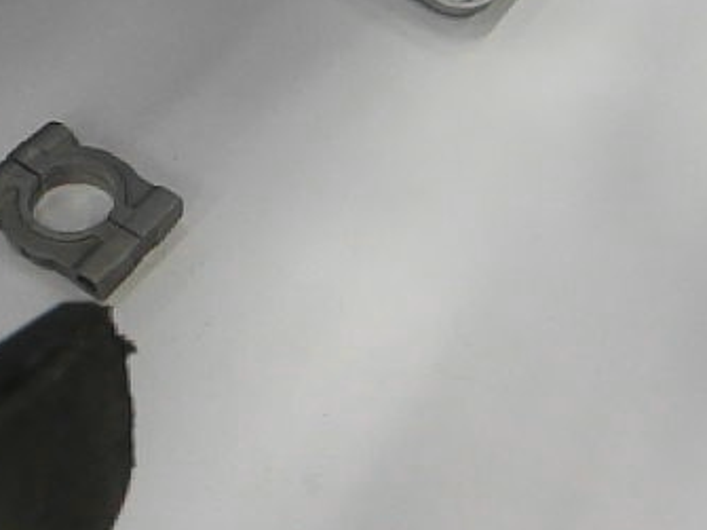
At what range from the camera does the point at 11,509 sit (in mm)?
89

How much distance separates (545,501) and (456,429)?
0.109 feet

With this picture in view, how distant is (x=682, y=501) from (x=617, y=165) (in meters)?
0.125

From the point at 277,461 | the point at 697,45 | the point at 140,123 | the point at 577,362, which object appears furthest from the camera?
the point at 697,45

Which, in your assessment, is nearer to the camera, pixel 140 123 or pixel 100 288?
pixel 100 288

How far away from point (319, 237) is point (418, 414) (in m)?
0.068

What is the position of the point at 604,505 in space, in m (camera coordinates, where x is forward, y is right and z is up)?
(0.315, 0.075, -0.071)

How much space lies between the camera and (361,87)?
38.3cm

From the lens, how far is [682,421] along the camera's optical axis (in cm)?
33.1

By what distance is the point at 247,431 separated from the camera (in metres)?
0.312

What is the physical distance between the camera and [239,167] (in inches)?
14.09

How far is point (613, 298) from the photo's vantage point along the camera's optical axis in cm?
35.1

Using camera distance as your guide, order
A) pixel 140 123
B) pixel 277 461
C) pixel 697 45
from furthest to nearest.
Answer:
pixel 697 45, pixel 140 123, pixel 277 461

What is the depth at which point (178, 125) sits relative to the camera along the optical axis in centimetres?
36.3

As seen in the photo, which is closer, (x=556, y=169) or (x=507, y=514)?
(x=507, y=514)

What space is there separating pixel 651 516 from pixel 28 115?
0.236 metres

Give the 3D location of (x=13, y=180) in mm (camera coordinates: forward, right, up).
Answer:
(330, -102, 27)

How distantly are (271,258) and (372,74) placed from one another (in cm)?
8.9

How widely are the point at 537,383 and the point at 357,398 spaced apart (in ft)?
0.188

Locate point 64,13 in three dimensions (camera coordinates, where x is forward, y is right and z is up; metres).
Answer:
(0.380, -0.104, 0.091)

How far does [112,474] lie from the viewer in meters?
0.108

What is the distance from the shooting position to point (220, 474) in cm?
30.6

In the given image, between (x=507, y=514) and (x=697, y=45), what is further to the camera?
(x=697, y=45)
